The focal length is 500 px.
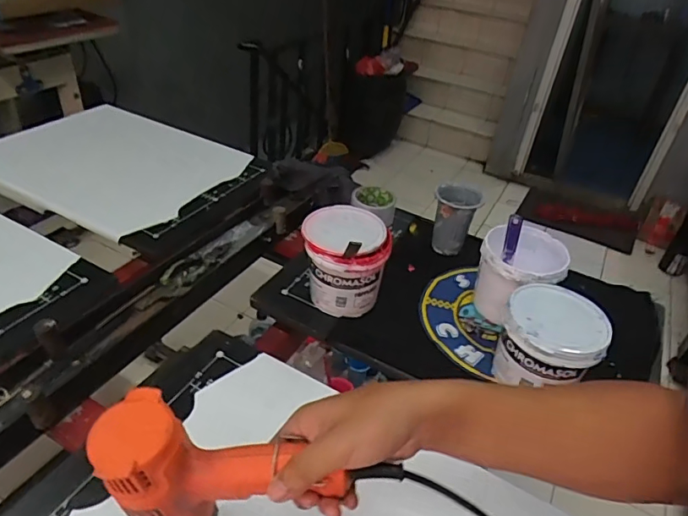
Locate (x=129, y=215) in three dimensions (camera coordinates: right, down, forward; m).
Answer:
(-0.446, -0.089, 1.037)

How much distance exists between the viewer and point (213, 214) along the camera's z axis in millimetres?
1055

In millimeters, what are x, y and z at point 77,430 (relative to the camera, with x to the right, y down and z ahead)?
(-332, 214, 620)

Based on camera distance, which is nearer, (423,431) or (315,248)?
(423,431)

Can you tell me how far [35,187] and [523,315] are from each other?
97.9 centimetres

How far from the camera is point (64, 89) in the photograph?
2.073m

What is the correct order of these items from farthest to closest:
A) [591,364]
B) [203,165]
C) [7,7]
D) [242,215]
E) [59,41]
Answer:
[59,41]
[7,7]
[203,165]
[242,215]
[591,364]

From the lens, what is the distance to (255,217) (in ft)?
3.302

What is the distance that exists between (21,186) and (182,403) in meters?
0.692

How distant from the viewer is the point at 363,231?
2.563 ft

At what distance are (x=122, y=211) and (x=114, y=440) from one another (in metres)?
0.796

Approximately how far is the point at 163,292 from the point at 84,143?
566mm

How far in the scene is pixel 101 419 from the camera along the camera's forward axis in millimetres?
355

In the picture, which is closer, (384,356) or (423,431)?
(423,431)

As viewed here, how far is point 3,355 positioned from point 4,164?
535mm

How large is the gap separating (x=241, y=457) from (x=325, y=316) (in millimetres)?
432

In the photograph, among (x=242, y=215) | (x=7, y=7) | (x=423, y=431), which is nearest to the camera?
(x=423, y=431)

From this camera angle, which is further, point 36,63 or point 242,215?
point 36,63

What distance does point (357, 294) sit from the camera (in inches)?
30.26

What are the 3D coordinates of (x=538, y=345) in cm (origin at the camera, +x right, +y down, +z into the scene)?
(24.3, 10.9, 62.0)

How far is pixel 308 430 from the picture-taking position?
371mm

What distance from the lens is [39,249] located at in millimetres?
871

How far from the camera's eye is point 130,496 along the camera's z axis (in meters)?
0.357
